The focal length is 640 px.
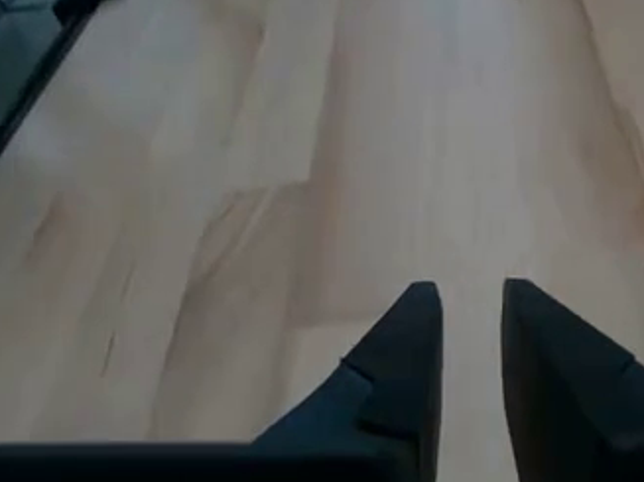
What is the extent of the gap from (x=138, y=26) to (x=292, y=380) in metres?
0.314

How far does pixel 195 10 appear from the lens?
0.436 metres

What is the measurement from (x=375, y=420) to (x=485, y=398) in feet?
0.478

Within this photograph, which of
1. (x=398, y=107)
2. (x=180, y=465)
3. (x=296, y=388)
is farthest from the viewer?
(x=398, y=107)

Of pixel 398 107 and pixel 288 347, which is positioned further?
pixel 398 107

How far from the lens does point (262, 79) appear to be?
35.6cm

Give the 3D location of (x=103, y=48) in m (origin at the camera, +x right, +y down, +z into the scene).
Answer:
(-0.145, -0.129, 0.439)

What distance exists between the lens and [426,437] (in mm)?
76

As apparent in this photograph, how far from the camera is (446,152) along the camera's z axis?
0.274 metres

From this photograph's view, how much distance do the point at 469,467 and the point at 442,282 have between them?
0.067 metres

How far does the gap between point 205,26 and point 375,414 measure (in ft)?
1.291

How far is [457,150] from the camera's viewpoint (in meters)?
0.273

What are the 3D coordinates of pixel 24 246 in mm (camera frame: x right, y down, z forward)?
(-139, 2, 321)

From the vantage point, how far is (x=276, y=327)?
9.54 inches

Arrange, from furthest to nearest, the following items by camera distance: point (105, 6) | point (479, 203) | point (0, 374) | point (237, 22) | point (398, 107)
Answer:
point (105, 6) → point (237, 22) → point (398, 107) → point (0, 374) → point (479, 203)

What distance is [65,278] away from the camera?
29.7 centimetres

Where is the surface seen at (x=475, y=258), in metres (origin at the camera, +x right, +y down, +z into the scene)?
(0.057, 0.007, 0.233)

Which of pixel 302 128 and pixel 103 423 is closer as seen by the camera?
pixel 103 423

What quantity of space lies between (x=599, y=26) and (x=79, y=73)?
0.318 metres

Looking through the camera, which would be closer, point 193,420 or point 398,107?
point 193,420

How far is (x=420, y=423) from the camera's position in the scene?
65 mm

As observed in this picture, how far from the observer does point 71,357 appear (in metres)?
0.265

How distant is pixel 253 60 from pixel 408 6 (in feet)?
0.312
